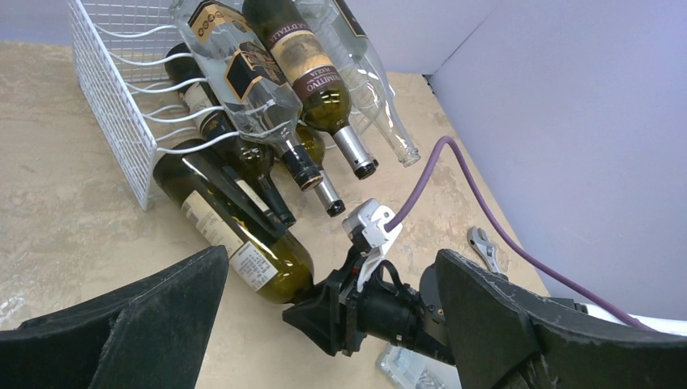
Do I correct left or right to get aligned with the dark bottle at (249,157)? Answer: left
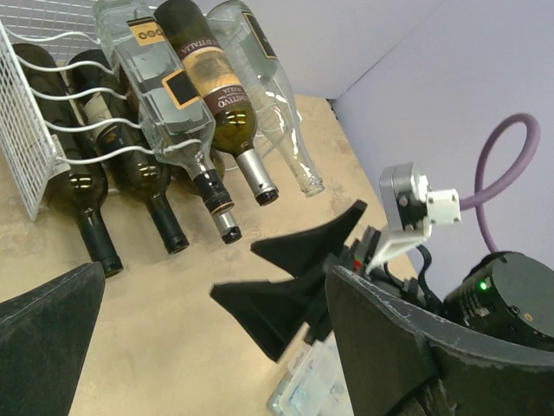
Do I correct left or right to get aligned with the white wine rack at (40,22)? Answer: left
